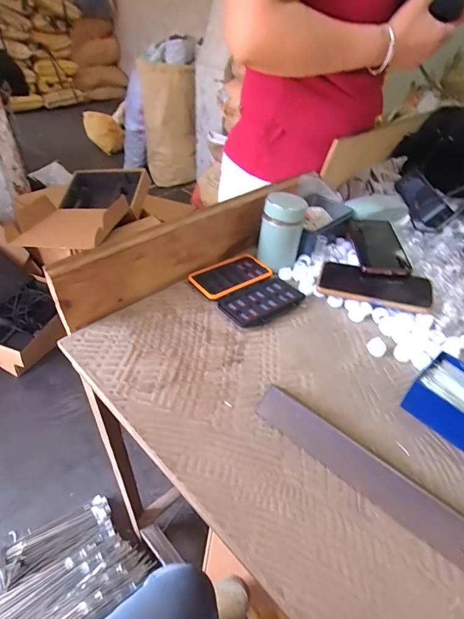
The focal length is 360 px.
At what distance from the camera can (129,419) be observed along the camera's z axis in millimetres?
388

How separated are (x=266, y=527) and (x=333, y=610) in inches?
2.88

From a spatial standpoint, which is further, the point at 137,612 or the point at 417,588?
the point at 137,612

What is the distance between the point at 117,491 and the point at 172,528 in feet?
0.656

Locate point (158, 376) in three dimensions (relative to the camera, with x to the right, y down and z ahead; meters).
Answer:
(-0.088, 0.080, 0.435)

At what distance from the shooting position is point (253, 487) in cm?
34.1

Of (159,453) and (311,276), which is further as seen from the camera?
(311,276)

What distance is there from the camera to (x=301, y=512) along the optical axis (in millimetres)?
329

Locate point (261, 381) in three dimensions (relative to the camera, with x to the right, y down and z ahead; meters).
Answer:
(0.035, 0.088, 0.445)

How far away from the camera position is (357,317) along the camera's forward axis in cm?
54.2

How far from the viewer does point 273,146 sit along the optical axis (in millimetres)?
710

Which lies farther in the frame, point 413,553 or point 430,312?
point 430,312

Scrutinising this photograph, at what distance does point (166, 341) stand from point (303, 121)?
1.672ft

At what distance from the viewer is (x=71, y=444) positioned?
116.5cm

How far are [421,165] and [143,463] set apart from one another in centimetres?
116.0

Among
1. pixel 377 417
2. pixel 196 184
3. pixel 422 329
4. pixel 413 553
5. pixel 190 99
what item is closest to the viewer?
pixel 413 553

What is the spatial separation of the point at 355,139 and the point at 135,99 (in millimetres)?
2212

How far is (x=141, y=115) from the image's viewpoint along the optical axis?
249.0 cm

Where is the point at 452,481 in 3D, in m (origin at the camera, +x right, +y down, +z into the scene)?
(0.221, 0.172, 0.364)

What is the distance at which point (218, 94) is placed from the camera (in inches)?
89.55

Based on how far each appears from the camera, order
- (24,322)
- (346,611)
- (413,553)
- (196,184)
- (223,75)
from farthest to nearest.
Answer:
1. (196,184)
2. (223,75)
3. (24,322)
4. (413,553)
5. (346,611)

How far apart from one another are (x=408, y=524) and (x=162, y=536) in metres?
0.748

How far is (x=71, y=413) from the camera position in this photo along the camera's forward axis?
124.6 cm
